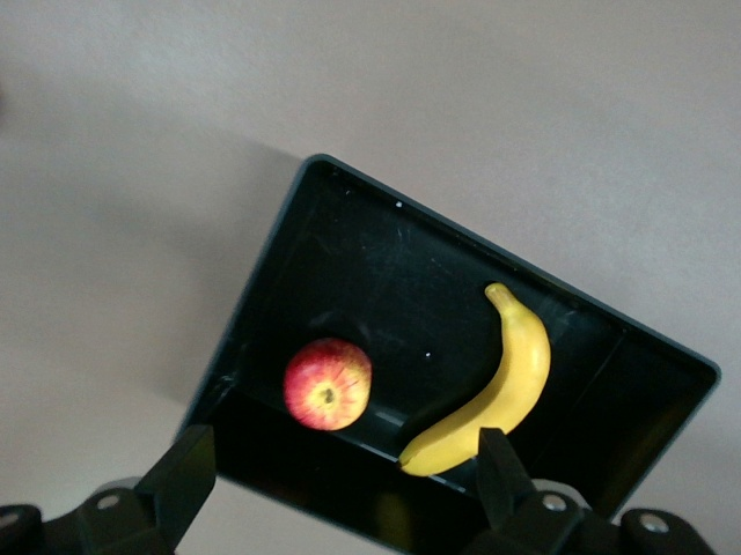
Which direction, left or right in the image, do you nudge the apple seen at (327, 385) to move it farther from the banana seen at (510, 375)?
=> Left.
Suppose the apple seen at (327, 385) and the banana seen at (510, 375) swapped positions. From the camera's view, which side of the apple seen at (327, 385) would the banana seen at (510, 375) sit on, left or right?
=> Left.
